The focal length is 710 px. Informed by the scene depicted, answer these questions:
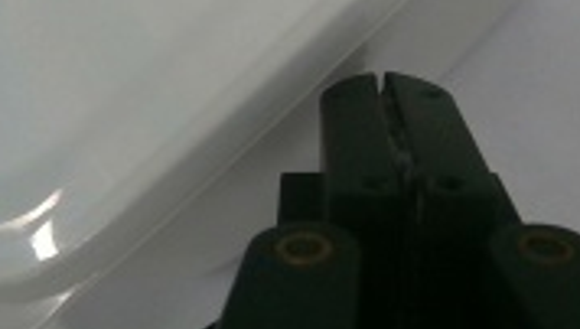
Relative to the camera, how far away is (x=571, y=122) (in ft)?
0.448

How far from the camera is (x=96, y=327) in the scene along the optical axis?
166mm

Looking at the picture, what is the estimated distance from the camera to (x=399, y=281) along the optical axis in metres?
0.081

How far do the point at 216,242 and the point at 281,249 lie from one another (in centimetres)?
8.8

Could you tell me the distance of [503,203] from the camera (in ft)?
0.265

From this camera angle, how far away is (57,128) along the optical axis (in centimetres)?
9.7

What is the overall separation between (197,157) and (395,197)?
0.092 feet

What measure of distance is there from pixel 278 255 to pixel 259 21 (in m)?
0.032

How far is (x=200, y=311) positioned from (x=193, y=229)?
0.018 meters

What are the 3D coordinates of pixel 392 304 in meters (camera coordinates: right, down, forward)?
(0.012, 0.016, 0.081)

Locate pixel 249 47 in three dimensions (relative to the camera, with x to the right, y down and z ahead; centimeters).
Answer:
(-0.5, -1.5, 8.9)

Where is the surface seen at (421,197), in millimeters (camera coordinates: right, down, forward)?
(14, 3, 77)

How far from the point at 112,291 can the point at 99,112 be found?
0.081m

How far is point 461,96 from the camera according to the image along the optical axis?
5.71 inches

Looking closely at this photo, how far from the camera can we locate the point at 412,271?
7.9 centimetres

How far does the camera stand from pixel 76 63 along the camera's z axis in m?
0.098

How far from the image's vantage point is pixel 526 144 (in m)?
0.139
